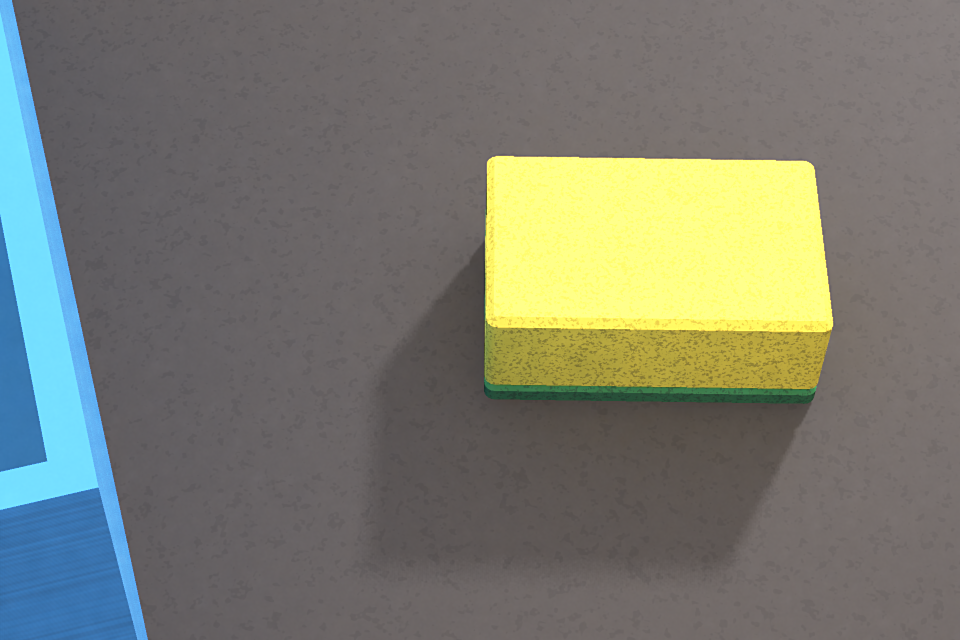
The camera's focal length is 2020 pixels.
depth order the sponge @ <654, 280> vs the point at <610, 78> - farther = the point at <610, 78>
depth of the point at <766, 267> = 528 mm
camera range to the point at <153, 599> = 507 mm
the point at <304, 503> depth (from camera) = 524 mm
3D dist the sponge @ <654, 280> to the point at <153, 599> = 151 mm
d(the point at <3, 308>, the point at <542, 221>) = 151 mm
